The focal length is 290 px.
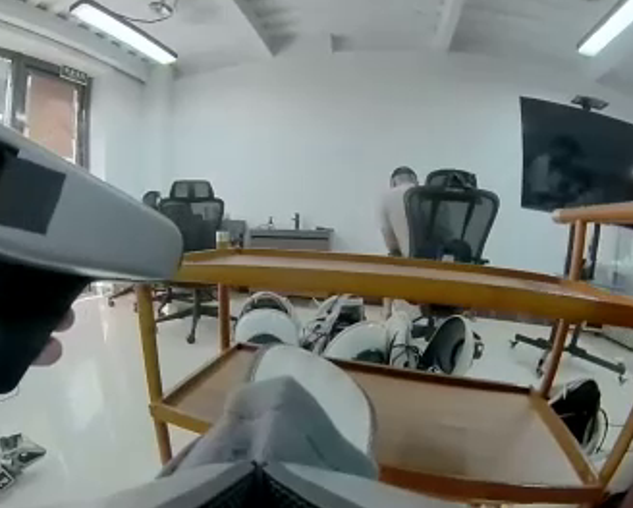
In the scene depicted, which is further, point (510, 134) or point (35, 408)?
point (510, 134)

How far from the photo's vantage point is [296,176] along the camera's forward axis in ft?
9.916

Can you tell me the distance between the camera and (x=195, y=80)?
3175mm

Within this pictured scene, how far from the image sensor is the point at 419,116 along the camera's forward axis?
9.258ft

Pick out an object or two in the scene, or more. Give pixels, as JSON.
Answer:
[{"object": "slipper", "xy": [300, 393]}]

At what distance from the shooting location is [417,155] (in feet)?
9.292

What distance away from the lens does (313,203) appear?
300.2 centimetres

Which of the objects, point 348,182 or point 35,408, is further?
point 348,182

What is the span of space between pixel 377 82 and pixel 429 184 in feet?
5.962

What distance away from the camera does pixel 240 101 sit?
3.095 meters

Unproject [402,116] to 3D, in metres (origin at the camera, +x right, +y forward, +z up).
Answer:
(0.853, 2.846, 1.350)

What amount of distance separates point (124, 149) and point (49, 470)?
11.075ft

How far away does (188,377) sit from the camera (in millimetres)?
428

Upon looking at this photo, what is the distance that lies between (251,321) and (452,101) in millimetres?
2894

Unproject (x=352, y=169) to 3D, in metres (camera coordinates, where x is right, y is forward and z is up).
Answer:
(0.357, 2.934, 0.838)

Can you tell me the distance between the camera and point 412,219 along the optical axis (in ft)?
5.479

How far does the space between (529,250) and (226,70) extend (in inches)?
145.12

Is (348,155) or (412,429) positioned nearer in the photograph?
(412,429)
